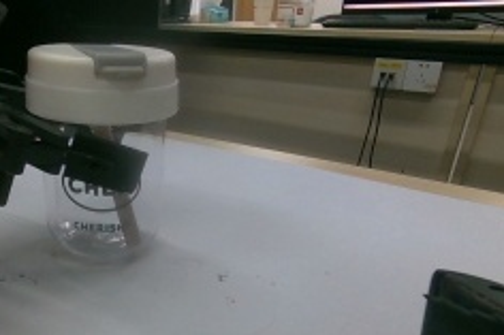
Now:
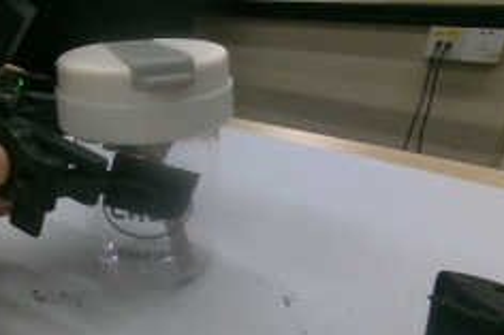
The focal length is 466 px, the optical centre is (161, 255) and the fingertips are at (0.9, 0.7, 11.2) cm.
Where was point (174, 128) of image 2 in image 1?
[128, 113]
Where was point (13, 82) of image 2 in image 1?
out of view
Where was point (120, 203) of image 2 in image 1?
[79, 174]
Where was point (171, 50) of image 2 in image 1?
[128, 49]
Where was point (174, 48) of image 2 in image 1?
[130, 48]
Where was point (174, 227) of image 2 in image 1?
[122, 202]
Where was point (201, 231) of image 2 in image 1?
[146, 213]
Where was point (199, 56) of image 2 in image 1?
[151, 55]
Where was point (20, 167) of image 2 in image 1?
out of view
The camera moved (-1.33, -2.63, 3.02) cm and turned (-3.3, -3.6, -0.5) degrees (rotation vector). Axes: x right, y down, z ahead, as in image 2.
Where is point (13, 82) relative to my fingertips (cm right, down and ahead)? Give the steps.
Same point in image 1: out of view, so can't triangulate
Estimated depth ≈ 21.6 cm
Right of the camera = (x - centre x) * depth / focal length = (13 - 161) * 21.6 / 466 = -6.9 cm
Down from the camera = (y - centre y) * depth / focal length = (82 - 255) * 21.6 / 466 = -8.0 cm
From the fingertips = (right, down, depth) - fingertips = (-6.9, -8.0, 21.6) - (0.9, 0.7, 11.2) = (-7.8, -8.7, 10.4) cm
Is that point where the fingertips would close? no
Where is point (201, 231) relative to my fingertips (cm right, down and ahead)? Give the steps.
Same point in image 1: (146, 213)
Lens distortion: small
With the camera's turn undone = (146, 213) rotated by (3.3, 3.6, 0.5) degrees = (176, 186)
Shift in y = 186 - 231 = -45 px
Pixels from centre = 186 - 255 = -69 px
Depth = (focal length * move down - pixels from centre * move ahead) / shift = (466 * (-2.63) - (-69) * 3.02) / (-45) = (-1225.58 - (-208.38)) / (-45) = -1017.2 / (-45) = 22.6 cm
Right of the camera = (x - centre x) * depth / focal length = (201 - 161) * 22.6 / 466 = 1.9 cm
Down from the camera = (y - centre y) * depth / focal length = (231 - 255) * 22.6 / 466 = -1.2 cm
From the fingertips = (right, down, depth) - fingertips = (1.9, -1.2, 22.6) - (0.9, 0.7, 11.2) = (1.0, -1.9, 11.4) cm
Is that point where the fingertips would close? no
